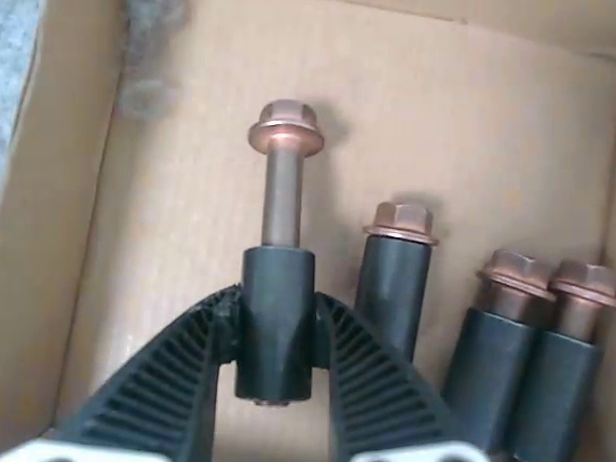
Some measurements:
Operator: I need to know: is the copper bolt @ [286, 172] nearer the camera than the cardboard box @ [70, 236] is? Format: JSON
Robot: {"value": true}
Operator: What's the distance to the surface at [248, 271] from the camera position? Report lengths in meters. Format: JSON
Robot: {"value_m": 0.128}
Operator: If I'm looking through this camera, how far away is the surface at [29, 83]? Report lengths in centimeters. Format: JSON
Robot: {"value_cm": 12.3}
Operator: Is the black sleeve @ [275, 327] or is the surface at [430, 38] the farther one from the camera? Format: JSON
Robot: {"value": "surface at [430, 38]"}
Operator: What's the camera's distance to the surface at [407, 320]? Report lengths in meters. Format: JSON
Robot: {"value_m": 0.150}
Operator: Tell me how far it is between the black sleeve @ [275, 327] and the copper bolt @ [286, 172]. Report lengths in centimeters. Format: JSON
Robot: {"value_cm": 4.3}
